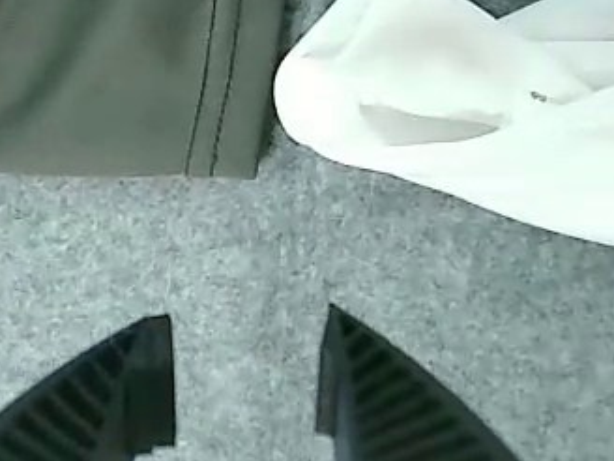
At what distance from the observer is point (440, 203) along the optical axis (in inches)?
9.48

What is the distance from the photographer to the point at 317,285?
0.819 feet

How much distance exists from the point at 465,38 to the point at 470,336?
87mm

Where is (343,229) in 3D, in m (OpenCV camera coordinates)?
(0.010, 0.000, 0.245)

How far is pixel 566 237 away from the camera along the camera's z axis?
24.1 cm

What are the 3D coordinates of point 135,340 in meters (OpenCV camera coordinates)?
(-0.025, 0.016, 0.125)

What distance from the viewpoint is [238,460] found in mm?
263

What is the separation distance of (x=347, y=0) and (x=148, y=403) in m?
0.127

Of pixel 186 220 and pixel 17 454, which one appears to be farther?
pixel 186 220

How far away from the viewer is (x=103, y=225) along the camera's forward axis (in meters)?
0.250

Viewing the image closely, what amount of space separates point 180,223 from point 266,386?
2.20 inches

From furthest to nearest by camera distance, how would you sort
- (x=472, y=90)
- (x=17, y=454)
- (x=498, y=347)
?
1. (x=498, y=347)
2. (x=472, y=90)
3. (x=17, y=454)

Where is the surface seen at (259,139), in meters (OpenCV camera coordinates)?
(-0.013, -0.025, 0.229)

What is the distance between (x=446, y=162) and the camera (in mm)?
213

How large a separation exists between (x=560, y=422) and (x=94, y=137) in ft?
0.504

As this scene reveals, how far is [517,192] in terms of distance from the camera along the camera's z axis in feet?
0.719

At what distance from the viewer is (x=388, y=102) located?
0.215 meters

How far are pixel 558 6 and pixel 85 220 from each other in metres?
0.145

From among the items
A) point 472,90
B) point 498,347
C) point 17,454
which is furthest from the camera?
point 498,347

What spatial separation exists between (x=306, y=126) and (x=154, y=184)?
5.4 centimetres

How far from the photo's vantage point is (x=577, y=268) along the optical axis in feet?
0.794

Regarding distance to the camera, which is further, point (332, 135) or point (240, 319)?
point (240, 319)
